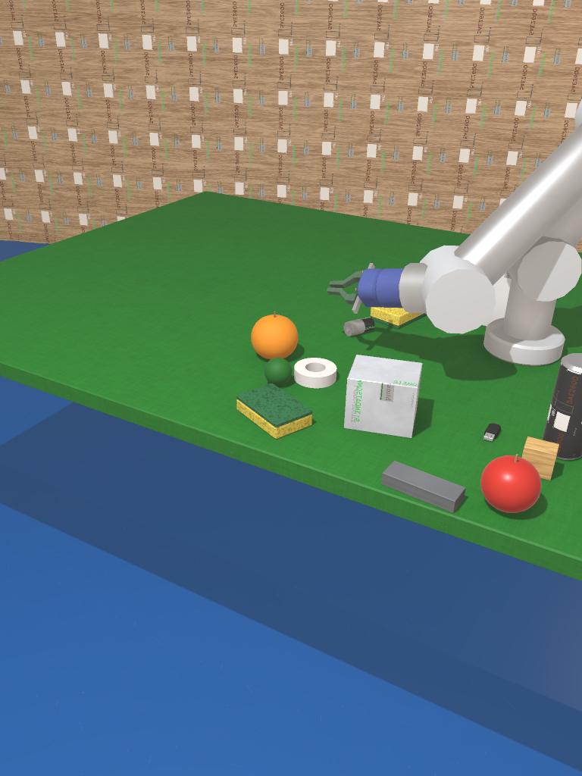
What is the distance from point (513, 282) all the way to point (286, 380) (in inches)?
16.23

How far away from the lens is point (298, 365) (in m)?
1.09

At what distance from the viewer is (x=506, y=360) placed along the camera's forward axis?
115.1 cm

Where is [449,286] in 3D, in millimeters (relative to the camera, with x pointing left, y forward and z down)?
(-220, 966, -141)

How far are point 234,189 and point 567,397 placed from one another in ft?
9.63

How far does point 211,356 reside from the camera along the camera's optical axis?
3.778ft

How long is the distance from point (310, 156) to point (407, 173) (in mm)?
479

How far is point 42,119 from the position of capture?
139.43 inches

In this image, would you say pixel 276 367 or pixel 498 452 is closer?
pixel 498 452

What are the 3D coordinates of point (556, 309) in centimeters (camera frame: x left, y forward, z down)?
(-52.0, 136.0, -15.4)

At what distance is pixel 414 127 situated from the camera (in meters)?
3.25

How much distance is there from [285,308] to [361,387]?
0.45 metres

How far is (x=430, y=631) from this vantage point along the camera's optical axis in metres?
1.53

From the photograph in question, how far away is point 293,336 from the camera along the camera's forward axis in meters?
1.11

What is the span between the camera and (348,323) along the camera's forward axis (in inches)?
48.00

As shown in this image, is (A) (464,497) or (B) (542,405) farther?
(B) (542,405)
